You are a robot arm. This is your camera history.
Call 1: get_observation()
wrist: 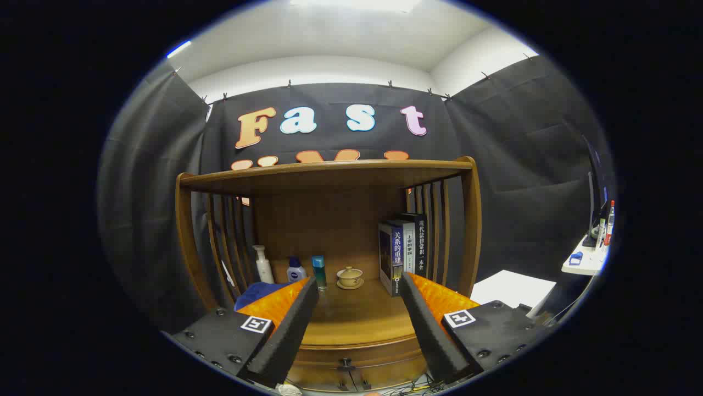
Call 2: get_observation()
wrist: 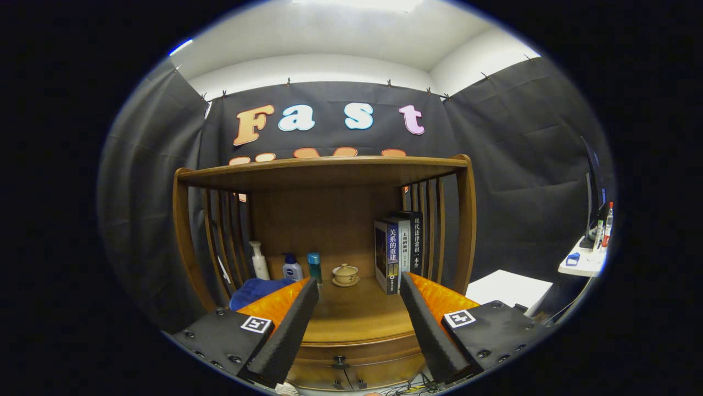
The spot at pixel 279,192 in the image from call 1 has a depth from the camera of 49.9 cm.
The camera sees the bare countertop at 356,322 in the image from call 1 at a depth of 34.2 cm.
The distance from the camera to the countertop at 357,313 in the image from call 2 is 37.2 cm.
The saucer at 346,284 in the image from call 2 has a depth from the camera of 52.3 cm.
